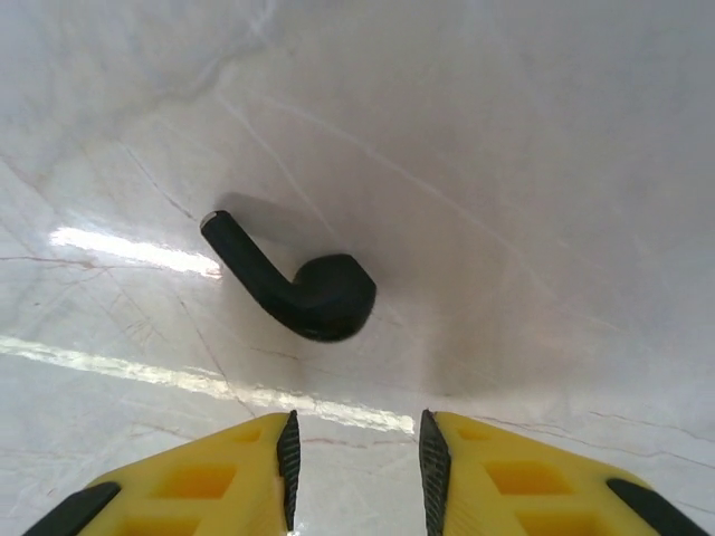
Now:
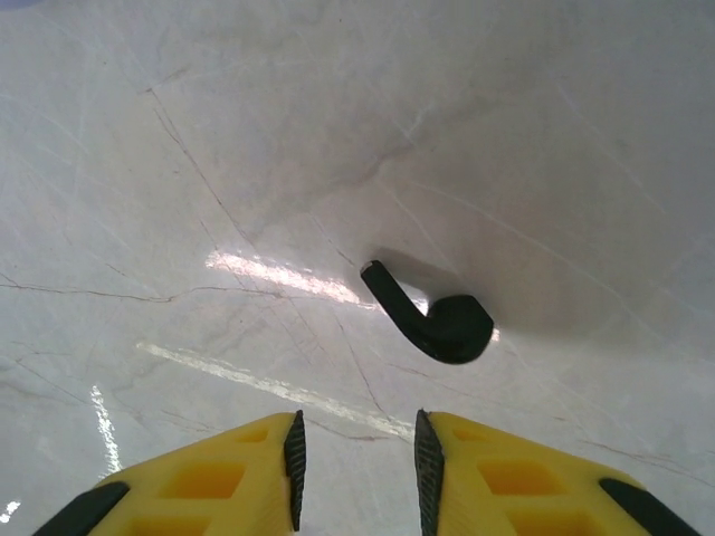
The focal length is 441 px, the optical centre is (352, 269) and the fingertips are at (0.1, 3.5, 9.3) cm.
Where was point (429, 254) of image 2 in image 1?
[293, 201]
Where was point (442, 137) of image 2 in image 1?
[305, 35]
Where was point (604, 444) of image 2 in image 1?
[493, 417]
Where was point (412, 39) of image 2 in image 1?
out of view
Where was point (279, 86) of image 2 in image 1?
out of view
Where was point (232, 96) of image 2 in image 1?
out of view
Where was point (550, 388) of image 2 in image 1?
[439, 361]
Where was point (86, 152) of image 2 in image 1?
out of view
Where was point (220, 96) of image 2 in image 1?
out of view
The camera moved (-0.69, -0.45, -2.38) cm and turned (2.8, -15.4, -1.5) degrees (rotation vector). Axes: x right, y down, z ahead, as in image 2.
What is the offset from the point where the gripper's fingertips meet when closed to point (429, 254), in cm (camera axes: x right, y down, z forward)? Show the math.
Match in image 1: (293, 201)
Lens distortion: small
Without the rotation = (293, 201) rotated by (-2.8, 15.4, 1.5) degrees = (414, 223)
Disparity in y = 223 − 254 = -31 px
Pixels from centre = 223 − 269 = -46 px
Depth = (focal length × move down − pixels from centre × move ahead) / disparity = (441 × (-0.45) − (-46) × (-2.38)) / (-31) = (-198.45 − 109.48) / (-31) = -307.93 / (-31) = 9.9 cm
Right of the camera = (x − centre x) × depth / focal length = (429 − 352) × 9.9 / 441 = 1.7 cm
Down from the camera = (y − centre y) × depth / focal length = (254 − 269) × 9.9 / 441 = -0.3 cm
Offset = (right, down, depth) − fingertips = (1.7, -0.3, 9.9) − (0.1, 3.5, 9.3) = (1.6, -3.8, 0.6) cm
Between the fingers? no
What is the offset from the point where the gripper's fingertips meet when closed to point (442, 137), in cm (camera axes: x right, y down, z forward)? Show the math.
Match in image 1: (305, 35)
Lens distortion: small
Without the rotation = (305, 35) rotated by (-2.8, 15.4, 1.5) degrees = (430, 60)
Disparity in y = 60 − 137 = -77 px
Pixels from centre = 60 − 269 = -209 px
Depth = (focal length × move down − pixels from centre × move ahead) / disparity = (441 × (-0.45) − (-209) × (-2.38)) / (-77) = (-198.45 − 497.42) / (-77) = -695.87 / (-77) = 9.0 cm
Right of the camera = (x − centre x) × depth / focal length = (442 − 352) × 9.0 / 441 = 1.8 cm
Down from the camera = (y − centre y) × depth / focal length = (137 − 269) × 9.0 / 441 = -2.7 cm
Offset = (right, down, depth) − fingertips = (1.8, -2.7, 9.0) − (0.1, 3.5, 9.3) = (1.7, -6.2, -0.3) cm
Between the fingers? no
